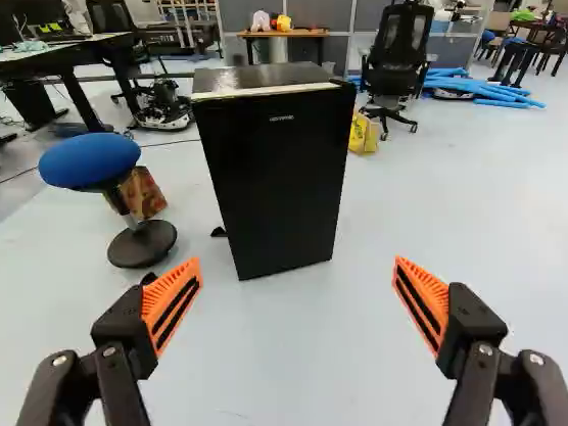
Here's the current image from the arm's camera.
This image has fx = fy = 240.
Does the spot at pixel <299, 409> lie beyond 40cm of the camera?
1: No
2: Yes
2
From where the camera stands, is the spot at pixel <363, 370> or the spot at pixel <27, 229> closer?
1: the spot at pixel <363, 370>
2: the spot at pixel <27, 229>
1
Give me the difference in range between the spot at pixel <123, 288> and the spot at pixel <80, 183>, the first being farther.
1: 48.0cm
2: 18.0cm
3: 29.4cm
3
Checking: how far is the spot at pixel <536, 332> from my camera right now?
1: 159.3cm
2: 87.2cm
2
distance camera the spot at pixel <512, 252>
1: 115.6cm
2: 82.1cm
1
distance from the spot at pixel <80, 183> to the spot at pixel <363, 370>?
1: 113.3cm
2: 45.3cm
3: 71.6cm
1
